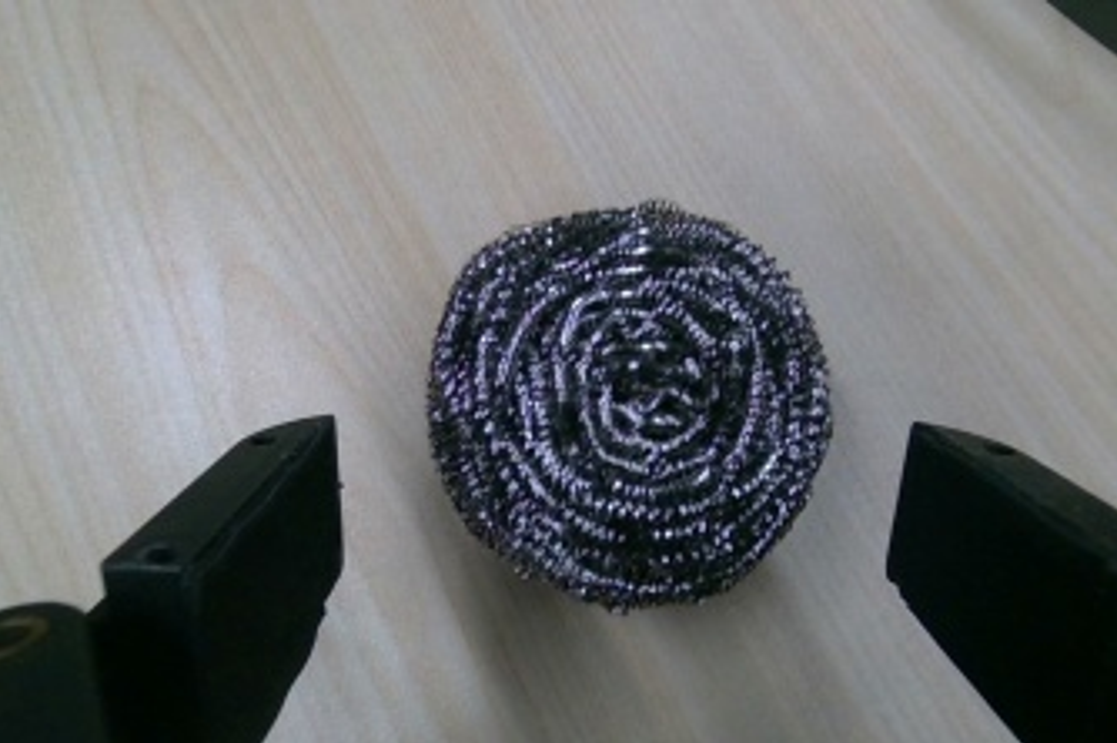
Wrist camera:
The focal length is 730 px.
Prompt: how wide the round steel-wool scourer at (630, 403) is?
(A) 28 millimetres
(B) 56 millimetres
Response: B

